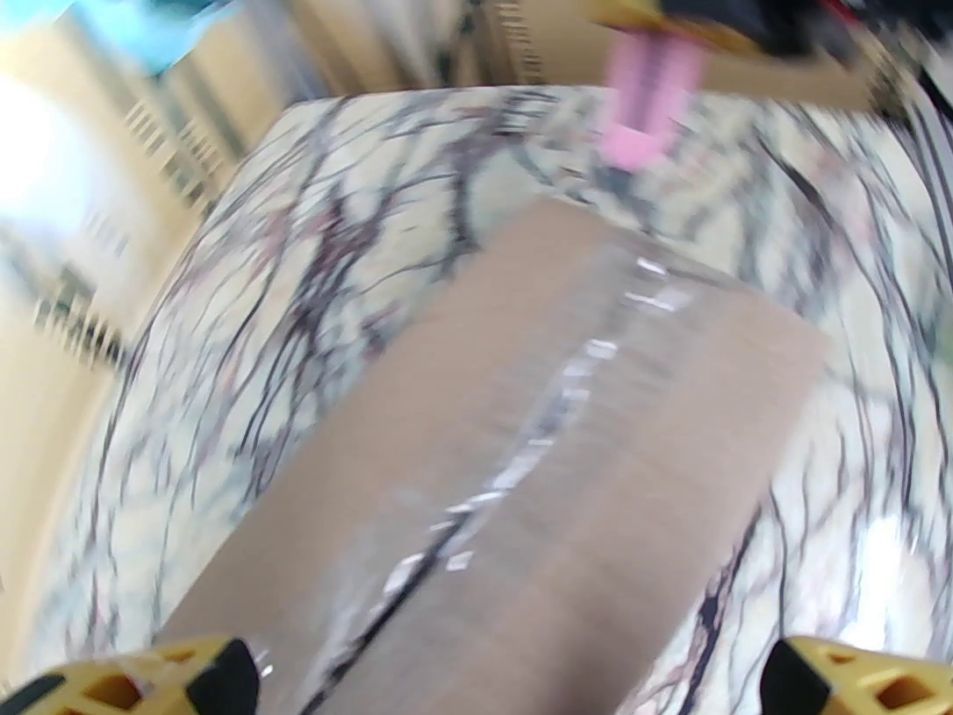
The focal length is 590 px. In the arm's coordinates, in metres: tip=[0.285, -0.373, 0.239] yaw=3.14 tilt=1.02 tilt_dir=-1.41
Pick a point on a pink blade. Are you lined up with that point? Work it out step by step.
Pink blade: at (653, 69)
Where the gripper would land if it went straight down: (539, 671)
Gap right in the image ≈ 0.061 m
Gap up in the image ≈ 0.183 m
Image right, in the arm's axes = (cos(yaw), sin(yaw)) = (cos(3.14), sin(3.14)) = (-1.000, 0.002)
Image up, in the arm's axes = (-sin(yaw), cos(yaw)) = (-0.002, -1.000)
Move = gap right · image right + gap up · image up = 0.061 · (-1.000, 0.002) + 0.183 · (-0.002, -1.000) = (-0.061, -0.183) m
New position = tip + move = (0.285, -0.373) + (-0.061, -0.183) = (0.224, -0.556) m
Distance to move = √((-0.061)² + (-0.183)²) = 0.193 m
Lined up (within 0.02 m)? 0.193 ≥ 0.02, so no
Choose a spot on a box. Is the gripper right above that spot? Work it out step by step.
Box: at (489, 540)
Where the gripper would land if it went straight down: (539, 671)
Gap right in the image ≈ -0.012 m
Gap up in the image ≈ 0.038 m
Image right, in the arm's axes = (cos(yaw), sin(yaw)) = (cos(3.14), sin(3.14)) = (-1.000, 0.002)
Image up, in the arm's axes = (-sin(yaw), cos(yaw)) = (-0.002, -1.000)
Move = gap right · image right + gap up · image up = -0.012 · (-1.000, 0.002) + 0.038 · (-0.002, -1.000) = (0.012, -0.038) m
New position = tip + move = (0.285, -0.373) + (0.012, -0.038) = (0.297, -0.411) m
Distance to move = √(0.012² + (-0.038)²) = 0.040 m
Lined up (within 0.02 m)? 0.040 ≥ 0.02, so no
